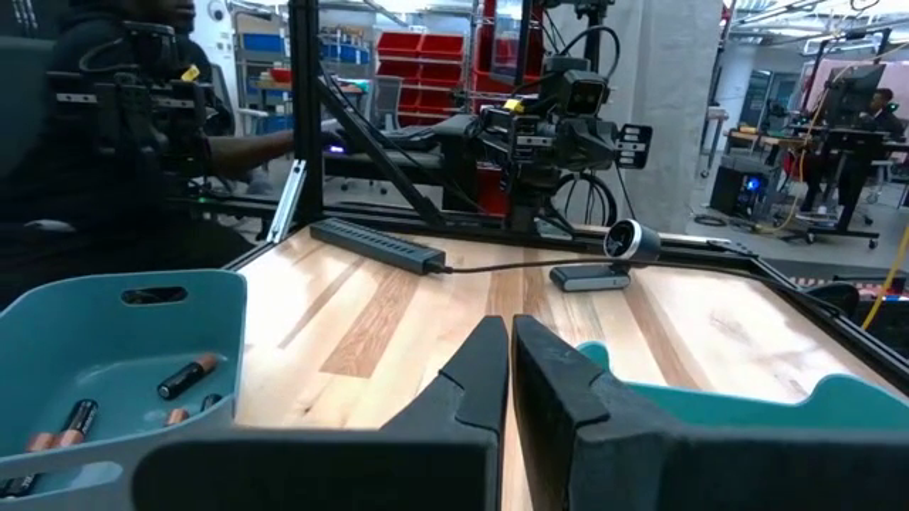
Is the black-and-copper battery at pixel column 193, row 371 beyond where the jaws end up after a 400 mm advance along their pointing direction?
No.
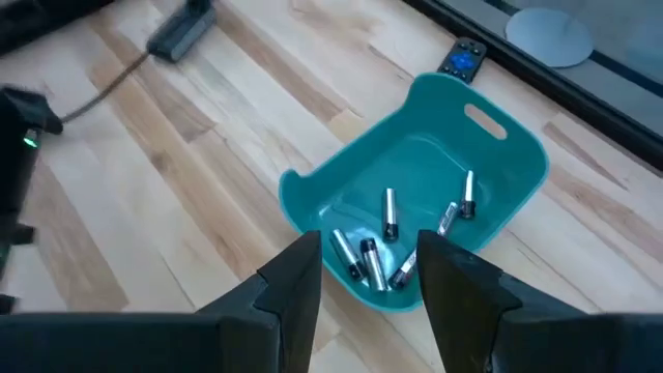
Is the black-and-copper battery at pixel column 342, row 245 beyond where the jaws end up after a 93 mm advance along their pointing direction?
Yes.
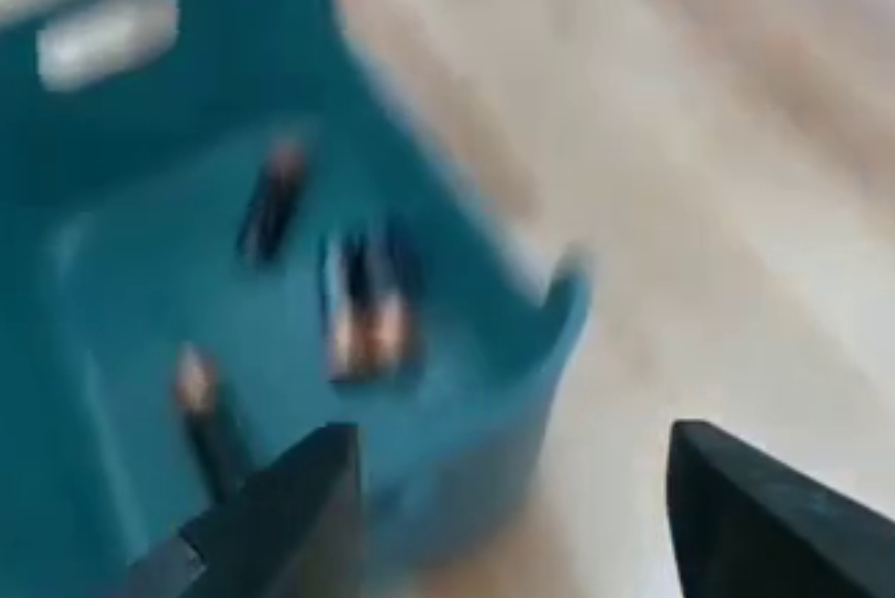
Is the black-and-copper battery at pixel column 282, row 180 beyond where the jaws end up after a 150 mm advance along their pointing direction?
Yes.
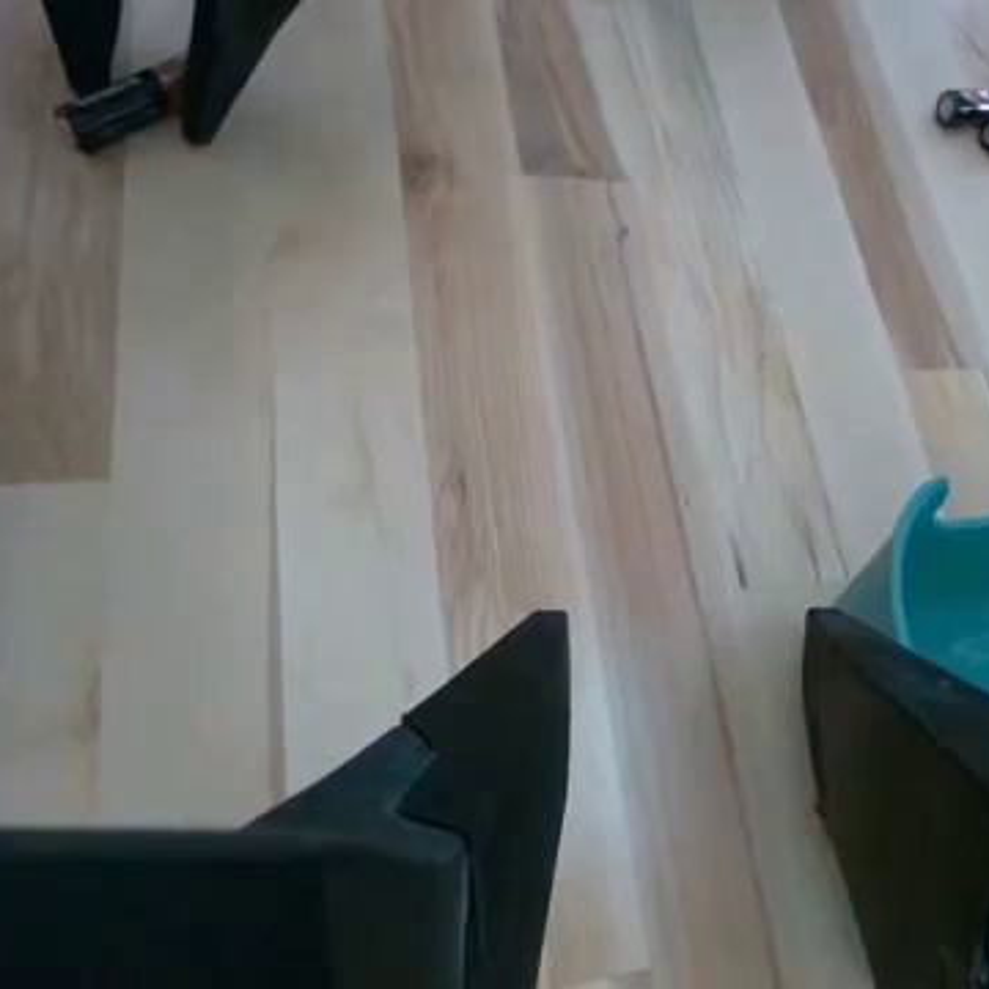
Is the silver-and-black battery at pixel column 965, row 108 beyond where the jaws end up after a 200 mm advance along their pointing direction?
Yes.
